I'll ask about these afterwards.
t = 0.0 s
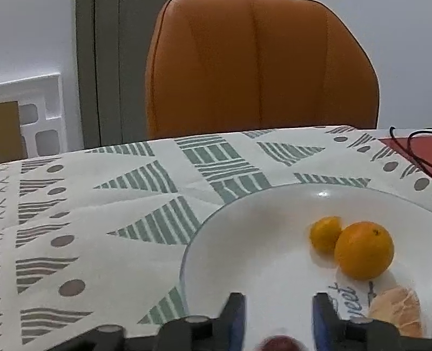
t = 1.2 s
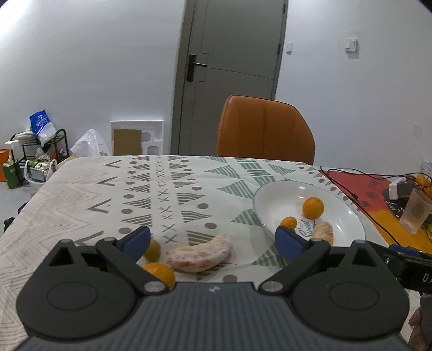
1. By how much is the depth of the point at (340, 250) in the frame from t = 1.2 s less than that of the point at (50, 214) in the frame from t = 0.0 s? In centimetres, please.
24.7
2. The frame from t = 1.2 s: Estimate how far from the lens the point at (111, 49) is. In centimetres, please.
120.8
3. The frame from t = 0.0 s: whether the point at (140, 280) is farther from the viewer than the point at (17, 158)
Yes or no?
no
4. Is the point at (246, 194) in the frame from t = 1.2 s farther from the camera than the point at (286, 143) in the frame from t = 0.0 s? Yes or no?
no
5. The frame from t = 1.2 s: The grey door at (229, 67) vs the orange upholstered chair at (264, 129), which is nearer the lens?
orange upholstered chair
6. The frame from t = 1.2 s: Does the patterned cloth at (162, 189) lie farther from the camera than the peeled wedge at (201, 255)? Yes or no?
yes
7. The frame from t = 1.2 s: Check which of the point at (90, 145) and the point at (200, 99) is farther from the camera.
point at (200, 99)
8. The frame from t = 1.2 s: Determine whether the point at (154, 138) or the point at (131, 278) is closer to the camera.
point at (131, 278)
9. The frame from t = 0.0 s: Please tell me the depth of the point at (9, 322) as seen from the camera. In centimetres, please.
22.1
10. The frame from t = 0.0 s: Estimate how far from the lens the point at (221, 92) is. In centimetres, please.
70.0
